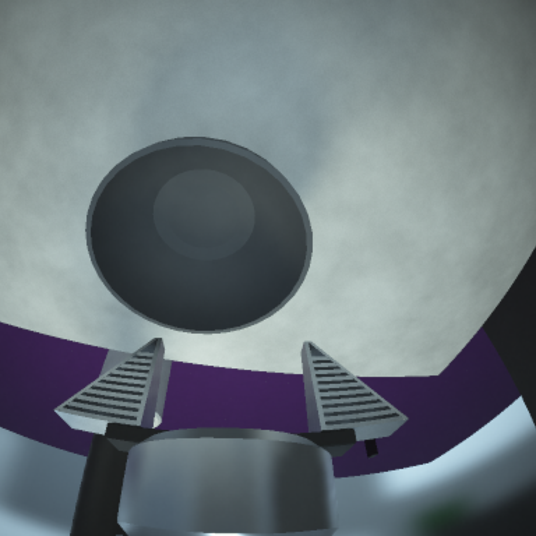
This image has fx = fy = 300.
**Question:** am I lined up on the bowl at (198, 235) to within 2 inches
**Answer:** yep

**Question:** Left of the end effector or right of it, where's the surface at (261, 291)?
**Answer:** right

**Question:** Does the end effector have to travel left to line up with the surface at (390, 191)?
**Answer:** nope

